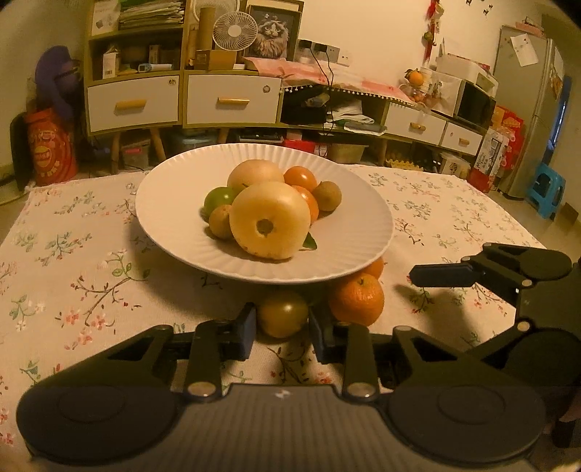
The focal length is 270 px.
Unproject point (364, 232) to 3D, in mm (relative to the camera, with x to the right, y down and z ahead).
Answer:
(66, -13, 208)

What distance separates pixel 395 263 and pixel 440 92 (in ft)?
5.400

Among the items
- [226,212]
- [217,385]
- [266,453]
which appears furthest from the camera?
[226,212]

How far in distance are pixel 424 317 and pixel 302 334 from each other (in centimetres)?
9.9

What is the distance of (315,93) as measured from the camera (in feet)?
3.235

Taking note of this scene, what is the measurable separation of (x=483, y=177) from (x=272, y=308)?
206.0 centimetres

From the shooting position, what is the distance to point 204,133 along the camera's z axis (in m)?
1.017

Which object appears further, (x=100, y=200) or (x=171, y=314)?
(x=100, y=200)

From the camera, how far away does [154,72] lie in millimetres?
745

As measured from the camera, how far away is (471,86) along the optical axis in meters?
1.097

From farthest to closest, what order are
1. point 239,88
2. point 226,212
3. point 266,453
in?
point 239,88, point 226,212, point 266,453

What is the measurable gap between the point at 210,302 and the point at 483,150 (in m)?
2.081

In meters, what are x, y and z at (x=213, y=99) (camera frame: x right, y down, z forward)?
(-0.260, -0.566, 0.892)

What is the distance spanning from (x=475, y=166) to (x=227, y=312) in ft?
6.845

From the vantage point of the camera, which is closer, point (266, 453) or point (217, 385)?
point (266, 453)

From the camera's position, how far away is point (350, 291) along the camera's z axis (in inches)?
6.42

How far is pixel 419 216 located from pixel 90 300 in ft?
1.152

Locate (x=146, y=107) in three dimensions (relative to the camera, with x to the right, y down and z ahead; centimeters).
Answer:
(-50.7, -52.6, 81.8)

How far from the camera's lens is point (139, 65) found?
0.740m

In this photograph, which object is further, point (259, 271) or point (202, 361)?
point (259, 271)

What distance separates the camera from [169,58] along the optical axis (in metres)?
0.810

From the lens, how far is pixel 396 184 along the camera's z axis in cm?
37.7

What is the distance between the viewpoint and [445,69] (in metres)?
1.176
